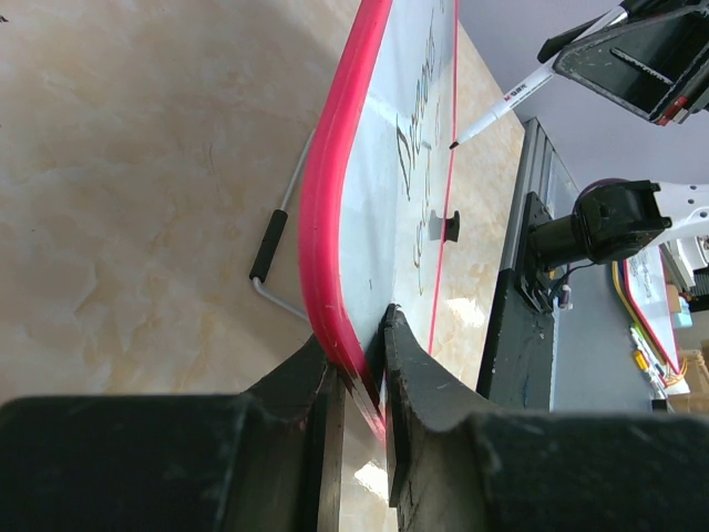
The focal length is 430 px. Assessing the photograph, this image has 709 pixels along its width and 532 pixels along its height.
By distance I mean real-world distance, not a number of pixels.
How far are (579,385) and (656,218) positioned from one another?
0.815 feet

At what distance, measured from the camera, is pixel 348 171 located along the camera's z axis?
8.6 cm

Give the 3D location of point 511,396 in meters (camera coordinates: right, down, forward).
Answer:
(0.157, 0.135, 0.448)

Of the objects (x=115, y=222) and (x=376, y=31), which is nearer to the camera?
(x=376, y=31)

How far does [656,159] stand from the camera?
0.761m

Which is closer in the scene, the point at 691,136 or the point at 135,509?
the point at 135,509

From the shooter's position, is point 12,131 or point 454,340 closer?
point 12,131

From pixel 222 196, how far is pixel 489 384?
311mm

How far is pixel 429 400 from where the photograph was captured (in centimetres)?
8.0

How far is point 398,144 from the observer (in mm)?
141

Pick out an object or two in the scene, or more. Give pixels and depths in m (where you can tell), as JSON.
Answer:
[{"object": "marker", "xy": [520, 91], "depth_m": 0.275}, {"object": "thin wire stand", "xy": [273, 246]}]

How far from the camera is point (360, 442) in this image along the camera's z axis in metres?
0.293

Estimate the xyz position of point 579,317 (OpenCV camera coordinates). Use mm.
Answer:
(339, 78, 663)

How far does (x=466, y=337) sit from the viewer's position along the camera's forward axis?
429mm

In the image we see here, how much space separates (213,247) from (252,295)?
0.119 feet

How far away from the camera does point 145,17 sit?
0.835 feet

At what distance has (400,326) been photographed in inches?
5.22

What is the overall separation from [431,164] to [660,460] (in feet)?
0.730
